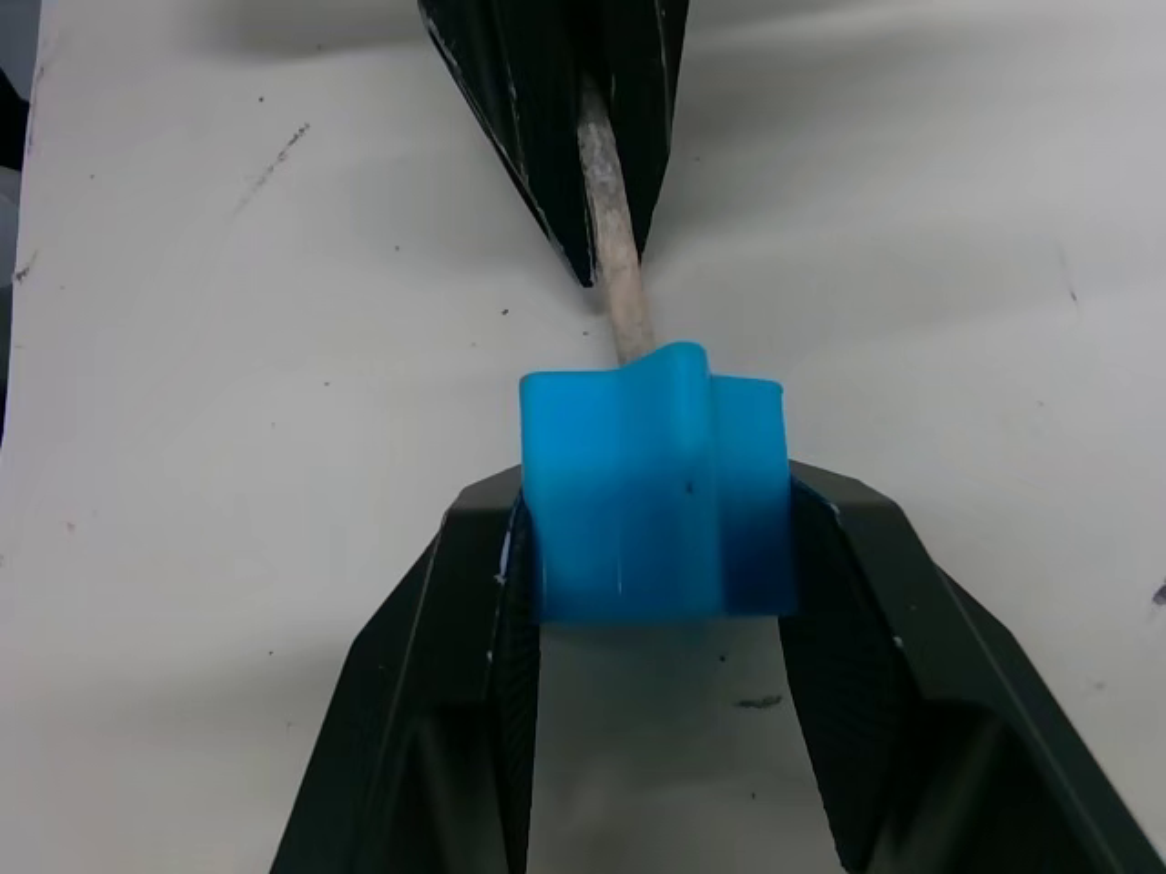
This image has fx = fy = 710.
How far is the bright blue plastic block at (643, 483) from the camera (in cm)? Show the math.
Physical size ≈ 3.0 cm
Endpoints: (523, 490), (787, 475)
Size in the image = sqrt((787 - 523)^2 + (490 - 475)^2) = 264 px
Depth = focal length * physical size / size in the image = 710 * 3.0 / 264 = 8.1 cm
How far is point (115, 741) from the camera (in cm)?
9.1
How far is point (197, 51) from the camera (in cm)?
12.8
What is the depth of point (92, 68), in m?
0.127
